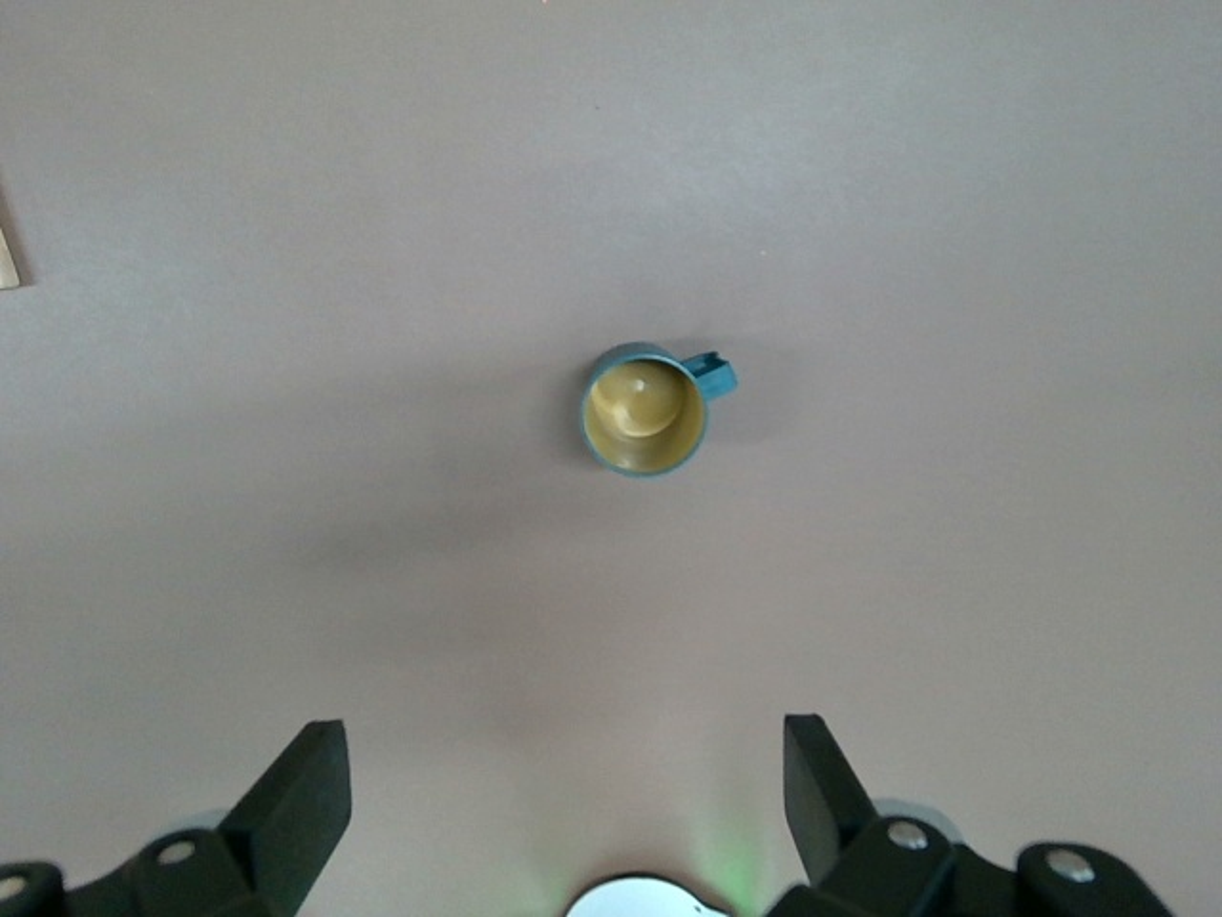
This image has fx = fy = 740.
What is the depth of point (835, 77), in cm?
50.5
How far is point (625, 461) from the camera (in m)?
0.549
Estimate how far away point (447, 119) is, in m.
0.513
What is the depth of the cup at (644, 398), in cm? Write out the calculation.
Actual size: about 9.3 cm
Opposite edges: (595, 368), (703, 436)
Apparent size = sqrt((703 - 595)^2 + (436 - 368)^2) = 128 px
Depth = focal length * actual size / apparent size = 740 * 9.3 / 128 = 53.8 cm
